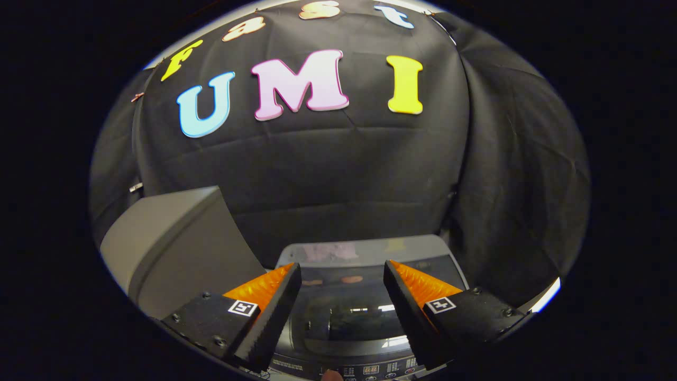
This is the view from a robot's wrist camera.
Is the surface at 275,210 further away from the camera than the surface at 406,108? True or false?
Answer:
true
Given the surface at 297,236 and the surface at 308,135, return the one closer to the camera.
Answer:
surface at 308,135
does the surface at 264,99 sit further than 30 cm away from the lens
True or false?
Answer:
true
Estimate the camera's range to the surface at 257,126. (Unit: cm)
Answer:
71.2
